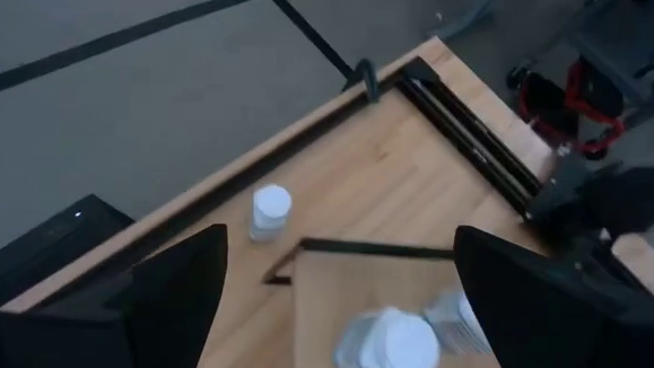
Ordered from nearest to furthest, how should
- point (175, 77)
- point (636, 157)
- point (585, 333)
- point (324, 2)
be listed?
point (585, 333)
point (175, 77)
point (324, 2)
point (636, 157)

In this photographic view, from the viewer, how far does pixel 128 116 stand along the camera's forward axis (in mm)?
1342

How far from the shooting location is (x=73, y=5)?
1466mm

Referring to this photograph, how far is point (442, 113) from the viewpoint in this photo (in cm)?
65.1

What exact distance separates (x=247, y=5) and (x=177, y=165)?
940 millimetres

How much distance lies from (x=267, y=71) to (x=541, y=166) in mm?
1255

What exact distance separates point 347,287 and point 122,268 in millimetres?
255

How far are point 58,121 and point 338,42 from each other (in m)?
1.280

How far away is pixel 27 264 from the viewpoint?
2.157 feet

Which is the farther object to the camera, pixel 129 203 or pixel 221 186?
pixel 129 203

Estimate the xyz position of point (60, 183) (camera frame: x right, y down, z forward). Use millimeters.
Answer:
(-885, -2, 1174)

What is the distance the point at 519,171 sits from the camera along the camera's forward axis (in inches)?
25.53

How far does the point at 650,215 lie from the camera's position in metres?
0.481

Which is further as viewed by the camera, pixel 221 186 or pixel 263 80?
pixel 263 80

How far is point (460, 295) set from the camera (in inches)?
12.01

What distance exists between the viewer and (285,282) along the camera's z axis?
456 millimetres

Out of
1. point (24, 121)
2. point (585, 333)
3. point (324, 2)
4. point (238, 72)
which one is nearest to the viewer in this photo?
point (585, 333)

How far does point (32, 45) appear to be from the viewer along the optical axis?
1.337m

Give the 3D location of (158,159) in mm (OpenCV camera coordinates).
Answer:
(-617, -89, 1315)

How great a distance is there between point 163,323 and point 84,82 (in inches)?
63.30

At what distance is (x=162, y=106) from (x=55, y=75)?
1.288ft

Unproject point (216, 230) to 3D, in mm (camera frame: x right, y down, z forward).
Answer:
(-30, 13, 98)

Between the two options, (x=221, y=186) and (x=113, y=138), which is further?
(x=113, y=138)
